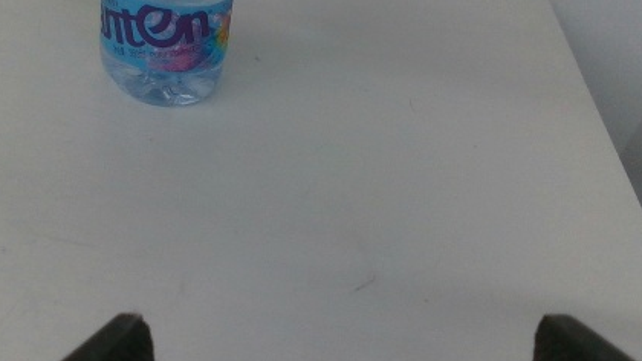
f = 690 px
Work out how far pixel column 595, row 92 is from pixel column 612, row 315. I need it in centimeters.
roughly 39.3 centimeters
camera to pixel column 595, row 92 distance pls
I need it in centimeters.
roughly 67.2 centimeters
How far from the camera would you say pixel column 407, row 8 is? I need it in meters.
roughly 0.524 meters
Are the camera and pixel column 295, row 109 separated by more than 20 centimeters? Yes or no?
yes
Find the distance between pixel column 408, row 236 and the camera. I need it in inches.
roughly 13.3 inches
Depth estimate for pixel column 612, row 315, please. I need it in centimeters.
roughly 33.1 centimeters
